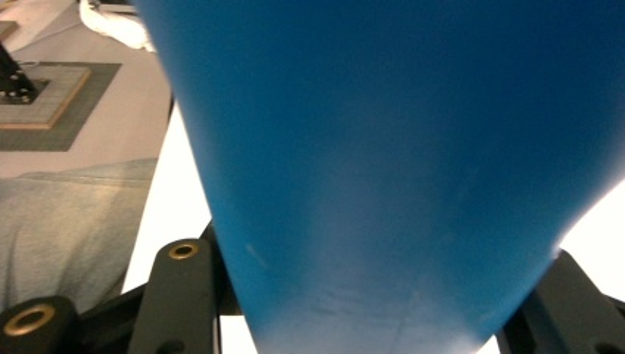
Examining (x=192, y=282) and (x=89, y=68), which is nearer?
(x=192, y=282)

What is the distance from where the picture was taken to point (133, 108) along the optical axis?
134.3cm

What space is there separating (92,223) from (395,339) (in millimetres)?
398

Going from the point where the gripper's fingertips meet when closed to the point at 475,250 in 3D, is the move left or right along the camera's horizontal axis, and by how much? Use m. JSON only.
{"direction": "right", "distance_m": 0.018}

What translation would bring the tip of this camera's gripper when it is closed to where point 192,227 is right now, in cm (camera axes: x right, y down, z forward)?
(-10.2, 3.3, 13.8)

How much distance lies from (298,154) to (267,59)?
0.013m

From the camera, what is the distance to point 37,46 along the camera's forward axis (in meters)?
1.604

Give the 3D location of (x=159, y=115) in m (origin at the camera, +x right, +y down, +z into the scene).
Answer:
(-0.627, -0.251, 1.317)

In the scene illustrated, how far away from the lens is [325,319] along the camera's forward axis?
6.7 centimetres

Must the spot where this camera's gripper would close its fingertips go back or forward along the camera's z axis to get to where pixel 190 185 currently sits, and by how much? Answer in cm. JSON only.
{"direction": "forward", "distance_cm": 16.5}

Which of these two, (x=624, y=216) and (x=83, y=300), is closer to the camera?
(x=624, y=216)

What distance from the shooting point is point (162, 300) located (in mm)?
64

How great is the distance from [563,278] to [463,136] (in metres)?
0.053

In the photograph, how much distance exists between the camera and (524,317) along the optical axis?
6.7 cm

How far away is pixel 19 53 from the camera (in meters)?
1.553

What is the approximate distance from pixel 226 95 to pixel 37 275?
427mm

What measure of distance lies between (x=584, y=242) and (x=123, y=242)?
46.4cm

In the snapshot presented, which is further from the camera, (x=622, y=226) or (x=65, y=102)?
(x=65, y=102)

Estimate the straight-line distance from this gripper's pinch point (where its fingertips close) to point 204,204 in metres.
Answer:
0.182

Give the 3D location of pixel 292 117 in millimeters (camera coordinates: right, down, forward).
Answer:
(-2, -7, 40)

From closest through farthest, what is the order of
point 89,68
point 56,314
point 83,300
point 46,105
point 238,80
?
point 238,80
point 56,314
point 83,300
point 46,105
point 89,68

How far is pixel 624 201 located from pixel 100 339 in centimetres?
40.3

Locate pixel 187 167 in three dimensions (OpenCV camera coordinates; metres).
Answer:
(-0.112, -0.008, 0.290)

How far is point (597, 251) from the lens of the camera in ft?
0.845

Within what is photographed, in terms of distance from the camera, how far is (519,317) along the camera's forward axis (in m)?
0.068

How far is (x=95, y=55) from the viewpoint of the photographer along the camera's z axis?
5.230 ft

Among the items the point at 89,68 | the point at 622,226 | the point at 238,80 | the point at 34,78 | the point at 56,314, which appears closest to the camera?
the point at 238,80
